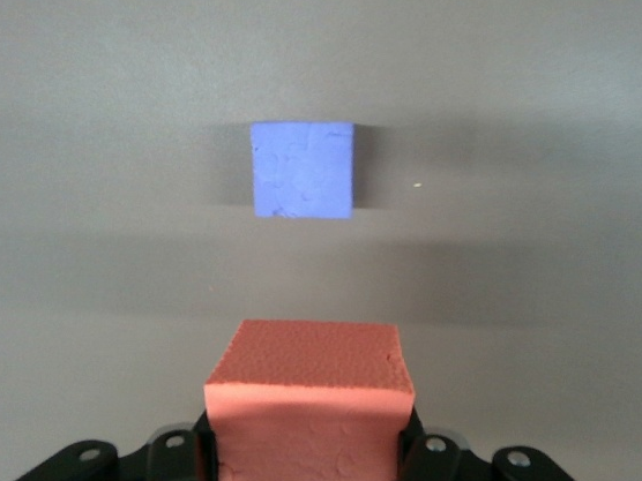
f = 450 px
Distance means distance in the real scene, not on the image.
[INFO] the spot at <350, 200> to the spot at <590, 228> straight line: 0.193 m
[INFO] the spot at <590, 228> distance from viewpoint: 0.326 m
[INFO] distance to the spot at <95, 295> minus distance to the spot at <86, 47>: 0.050 m
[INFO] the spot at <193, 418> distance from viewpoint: 0.394 m
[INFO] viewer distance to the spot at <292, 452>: 0.125 m
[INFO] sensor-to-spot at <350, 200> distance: 0.275 m
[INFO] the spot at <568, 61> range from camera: 0.297 m
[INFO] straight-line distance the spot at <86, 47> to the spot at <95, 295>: 0.187 m
